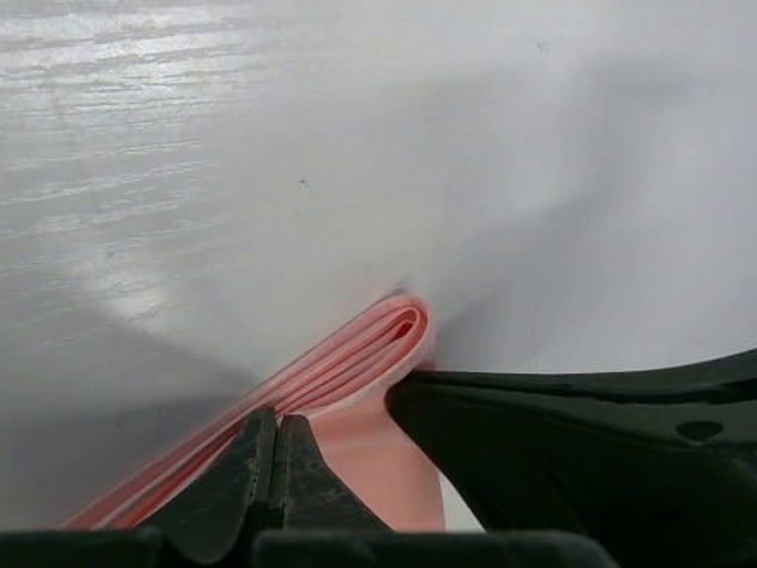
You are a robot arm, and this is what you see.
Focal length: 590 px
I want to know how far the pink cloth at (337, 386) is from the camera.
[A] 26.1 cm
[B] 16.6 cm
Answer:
[B]
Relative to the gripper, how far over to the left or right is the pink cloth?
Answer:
1.5 cm to the right
